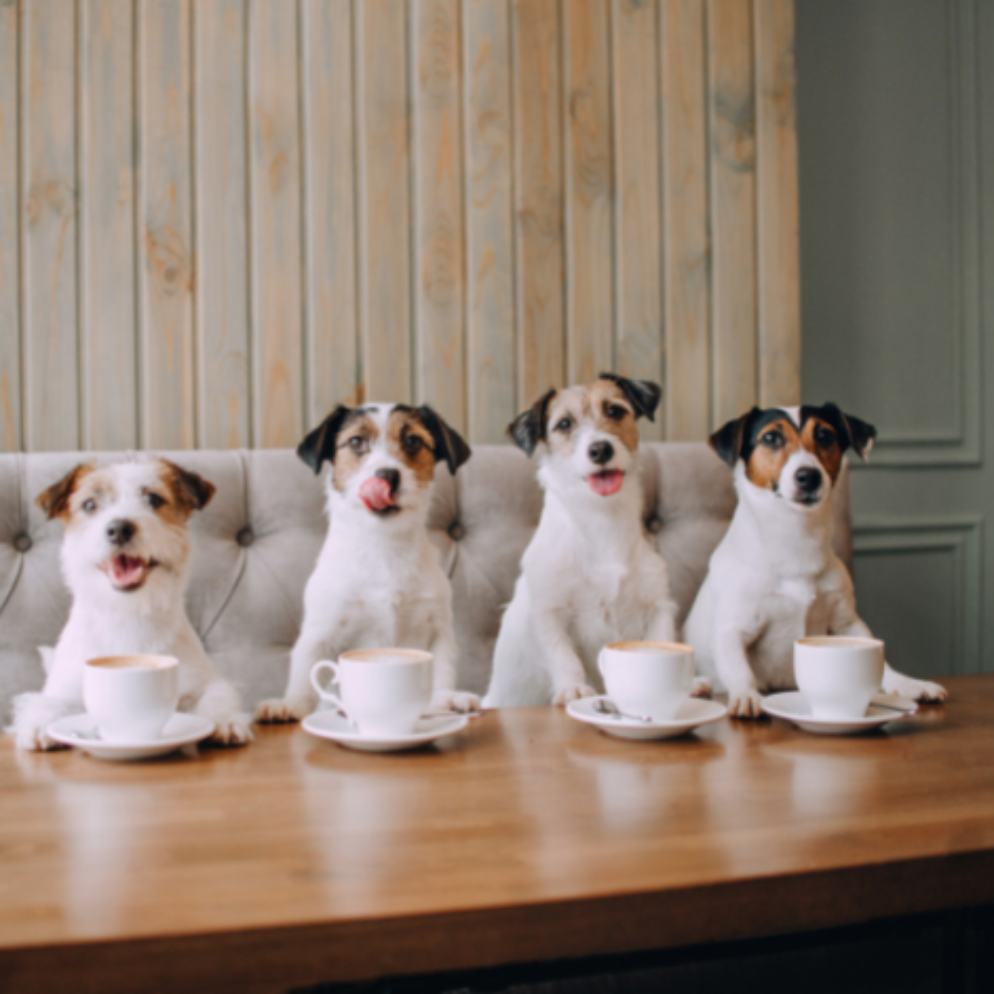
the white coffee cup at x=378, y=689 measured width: 10.1 centimetres
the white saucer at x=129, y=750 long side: 14.5 centimetres
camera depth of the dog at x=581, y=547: 122.9 centimetres
